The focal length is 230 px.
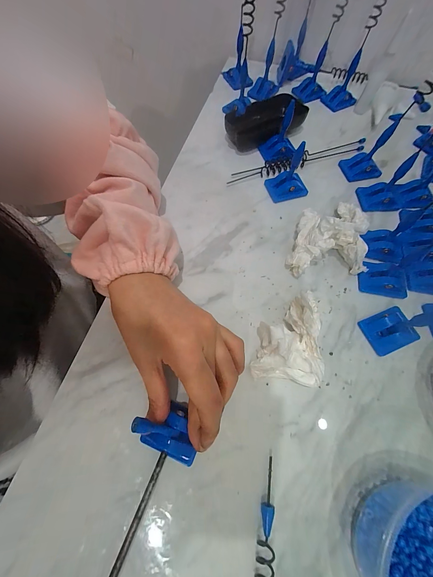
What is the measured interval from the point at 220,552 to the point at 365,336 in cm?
20.0

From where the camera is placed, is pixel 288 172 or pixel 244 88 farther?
pixel 244 88

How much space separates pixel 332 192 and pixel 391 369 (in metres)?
0.205

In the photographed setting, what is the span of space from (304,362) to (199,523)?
137 mm

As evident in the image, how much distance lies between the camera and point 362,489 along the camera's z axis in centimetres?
17.0

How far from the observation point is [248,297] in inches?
8.98

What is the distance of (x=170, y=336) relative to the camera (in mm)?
144

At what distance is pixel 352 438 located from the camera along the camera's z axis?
0.183 m

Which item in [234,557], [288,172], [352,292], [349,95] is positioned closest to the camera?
[234,557]

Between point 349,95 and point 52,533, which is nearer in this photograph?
point 52,533

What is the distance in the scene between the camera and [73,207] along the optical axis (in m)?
0.199

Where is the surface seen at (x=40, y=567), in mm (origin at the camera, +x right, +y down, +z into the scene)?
(-117, 185, 153)

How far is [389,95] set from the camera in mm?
332

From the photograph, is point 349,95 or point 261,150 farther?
point 349,95

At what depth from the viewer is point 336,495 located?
168 mm

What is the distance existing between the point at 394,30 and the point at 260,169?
282 mm

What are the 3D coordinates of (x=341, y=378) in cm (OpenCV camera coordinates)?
(10.9, 7.8, 20.0)

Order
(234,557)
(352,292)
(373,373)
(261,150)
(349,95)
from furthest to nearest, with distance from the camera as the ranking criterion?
(349,95) → (261,150) → (352,292) → (373,373) → (234,557)

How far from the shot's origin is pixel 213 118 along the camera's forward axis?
0.330m

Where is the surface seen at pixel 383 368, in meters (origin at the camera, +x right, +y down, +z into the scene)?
(0.148, 0.071, 0.204)

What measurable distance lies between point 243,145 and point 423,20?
28.7 cm

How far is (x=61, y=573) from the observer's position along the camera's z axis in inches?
5.97

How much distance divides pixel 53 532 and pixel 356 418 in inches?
9.37
